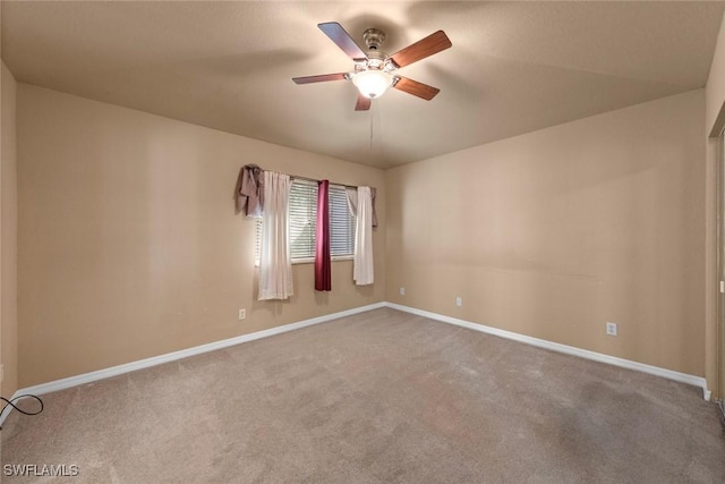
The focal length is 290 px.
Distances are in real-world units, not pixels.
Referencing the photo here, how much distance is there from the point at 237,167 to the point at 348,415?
2.86 meters

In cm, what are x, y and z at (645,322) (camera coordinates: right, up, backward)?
(258, -74, -266)

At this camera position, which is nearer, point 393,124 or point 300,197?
point 393,124

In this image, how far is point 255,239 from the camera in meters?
3.58

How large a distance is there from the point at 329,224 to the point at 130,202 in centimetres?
222

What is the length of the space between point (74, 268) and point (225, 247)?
125 centimetres

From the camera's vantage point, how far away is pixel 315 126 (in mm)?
3145

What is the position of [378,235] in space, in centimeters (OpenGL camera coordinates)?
(29, 12, -505)

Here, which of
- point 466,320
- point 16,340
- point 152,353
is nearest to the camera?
point 16,340

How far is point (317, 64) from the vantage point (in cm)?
206

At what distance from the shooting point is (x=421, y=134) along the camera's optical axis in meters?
3.43

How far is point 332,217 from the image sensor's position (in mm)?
4422

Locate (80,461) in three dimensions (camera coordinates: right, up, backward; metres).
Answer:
(-1.58, -1.24, -1.63)

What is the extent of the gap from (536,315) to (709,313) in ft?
4.33

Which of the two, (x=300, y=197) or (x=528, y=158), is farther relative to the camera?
(x=300, y=197)

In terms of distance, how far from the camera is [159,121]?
114 inches

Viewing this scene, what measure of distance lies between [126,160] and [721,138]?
16.1ft

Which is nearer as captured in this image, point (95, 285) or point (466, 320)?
point (95, 285)

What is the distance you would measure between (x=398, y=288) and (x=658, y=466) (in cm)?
351

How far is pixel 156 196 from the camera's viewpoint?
2881mm

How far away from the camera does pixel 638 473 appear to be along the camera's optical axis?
5.04 feet

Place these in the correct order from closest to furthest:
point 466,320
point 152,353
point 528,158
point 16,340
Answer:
point 16,340
point 152,353
point 528,158
point 466,320

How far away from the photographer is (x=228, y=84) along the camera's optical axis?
2.33 m
